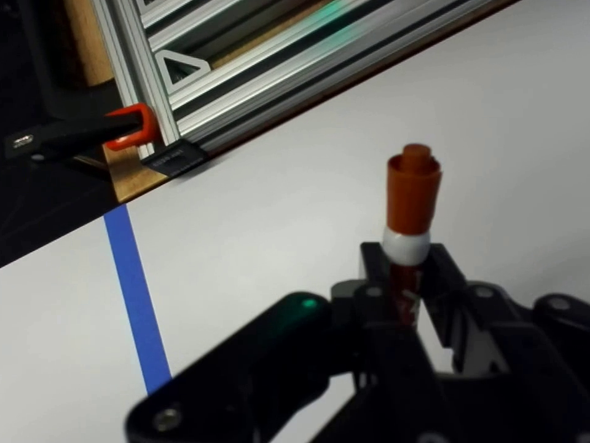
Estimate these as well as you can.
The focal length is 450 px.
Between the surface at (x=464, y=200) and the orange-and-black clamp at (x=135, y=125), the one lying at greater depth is the orange-and-black clamp at (x=135, y=125).
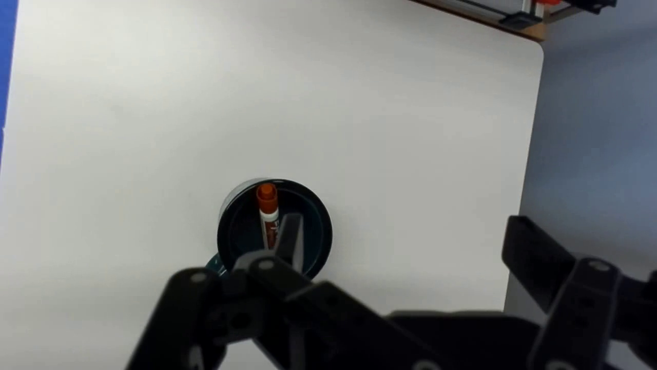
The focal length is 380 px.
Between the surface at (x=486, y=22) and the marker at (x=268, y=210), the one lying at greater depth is the surface at (x=486, y=22).
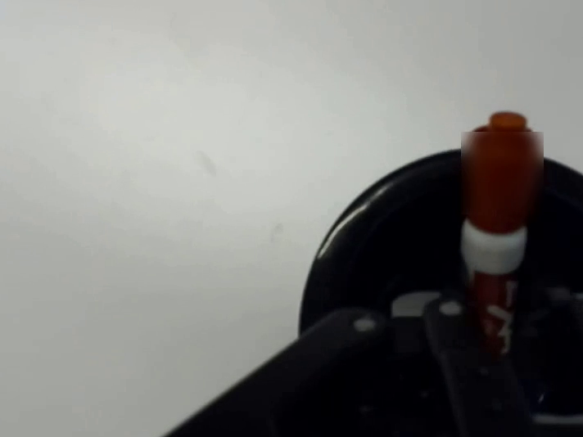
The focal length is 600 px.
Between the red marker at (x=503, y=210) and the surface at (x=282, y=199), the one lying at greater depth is the surface at (x=282, y=199).
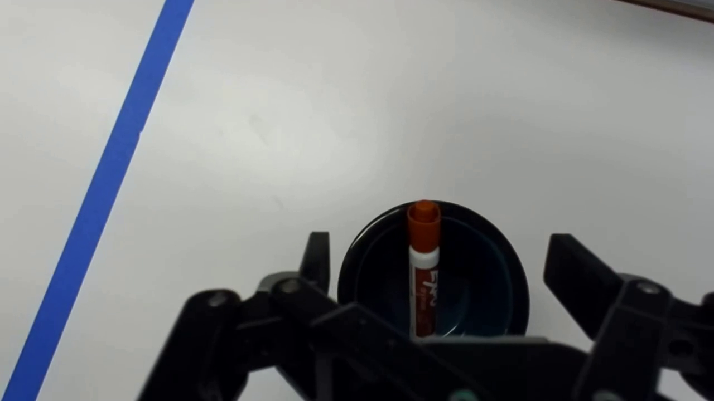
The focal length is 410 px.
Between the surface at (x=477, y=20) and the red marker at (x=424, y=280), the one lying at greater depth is the surface at (x=477, y=20).
